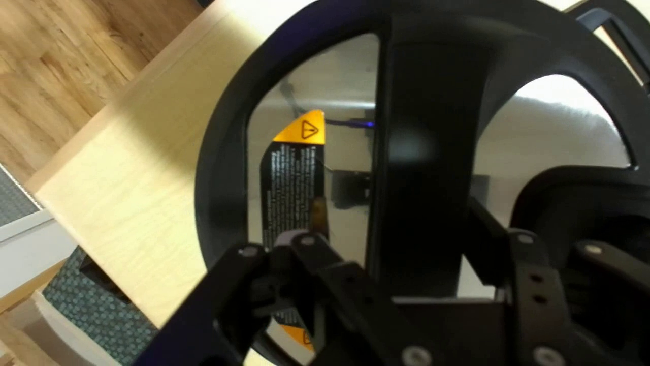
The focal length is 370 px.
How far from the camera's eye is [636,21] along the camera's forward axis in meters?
0.213

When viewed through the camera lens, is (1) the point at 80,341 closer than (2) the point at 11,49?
Yes

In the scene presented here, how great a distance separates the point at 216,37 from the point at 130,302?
76.2 centimetres

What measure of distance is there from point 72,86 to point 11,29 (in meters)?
0.260

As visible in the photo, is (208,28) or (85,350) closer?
(208,28)

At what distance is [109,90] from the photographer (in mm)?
1280

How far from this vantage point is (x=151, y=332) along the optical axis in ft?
3.083

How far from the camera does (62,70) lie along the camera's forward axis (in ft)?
4.190

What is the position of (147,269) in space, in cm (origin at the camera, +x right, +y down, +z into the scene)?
(-26.3, 12.5, 54.5)

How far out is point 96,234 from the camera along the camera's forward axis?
0.538m

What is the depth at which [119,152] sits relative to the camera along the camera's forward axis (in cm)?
50.0

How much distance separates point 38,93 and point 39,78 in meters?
0.056

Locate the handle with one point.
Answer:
(426, 153)

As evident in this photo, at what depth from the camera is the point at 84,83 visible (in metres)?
1.282

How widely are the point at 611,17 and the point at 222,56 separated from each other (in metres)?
0.379

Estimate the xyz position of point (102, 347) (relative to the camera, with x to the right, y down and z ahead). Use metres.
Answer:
(-0.593, 0.432, 0.984)

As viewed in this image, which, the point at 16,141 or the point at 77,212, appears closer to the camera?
the point at 77,212

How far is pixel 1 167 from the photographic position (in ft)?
4.612
